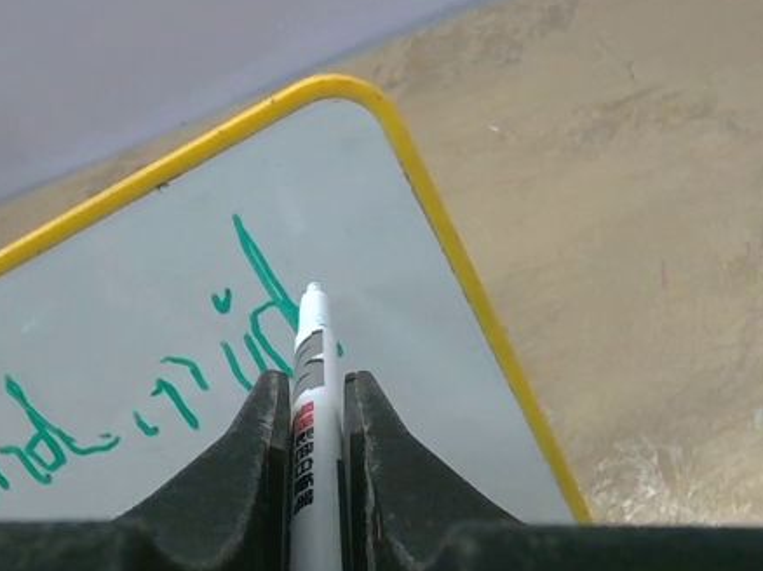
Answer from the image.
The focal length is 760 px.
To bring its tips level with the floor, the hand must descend 19.9 centimeters.
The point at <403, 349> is 13.7 centimeters above the floor.
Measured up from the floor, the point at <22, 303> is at 20.0 centimeters.
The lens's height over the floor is 31.9 centimeters.
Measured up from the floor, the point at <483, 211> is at 0.0 centimeters.
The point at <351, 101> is 20.5 centimeters above the floor.
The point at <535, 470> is 8.0 centimeters above the floor.
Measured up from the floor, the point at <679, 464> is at 0.0 centimeters.
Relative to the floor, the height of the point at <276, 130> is 20.7 centimeters.
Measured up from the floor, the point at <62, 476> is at 14.8 centimeters.
